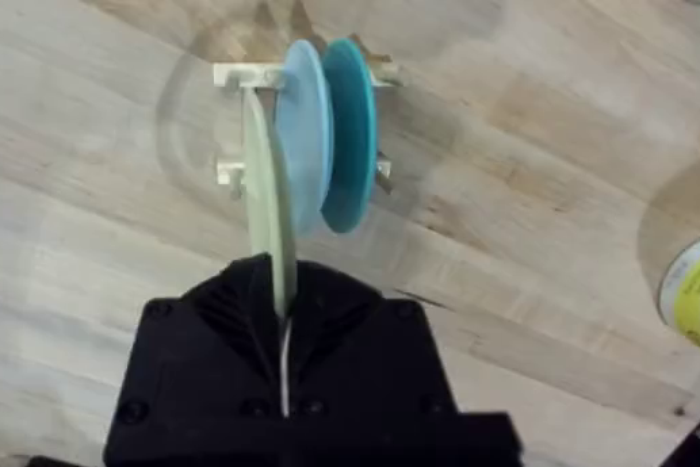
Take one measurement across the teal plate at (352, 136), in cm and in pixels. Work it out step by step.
True size ~ 10.3 cm
Opposite edges: (349, 39), (349, 230)
Size in pixels = 230 - 39 = 191 px
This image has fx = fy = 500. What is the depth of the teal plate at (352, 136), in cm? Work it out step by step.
Distance = focal length * true size / size in pixels = 500 * 10.3 / 191 = 27.0 cm
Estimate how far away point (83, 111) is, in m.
0.346
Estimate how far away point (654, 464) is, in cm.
51.6
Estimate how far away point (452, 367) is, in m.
0.449
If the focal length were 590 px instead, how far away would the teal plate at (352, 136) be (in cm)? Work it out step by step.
Distance = focal length * true size / size in pixels = 590 * 10.3 / 191 = 31.8 cm
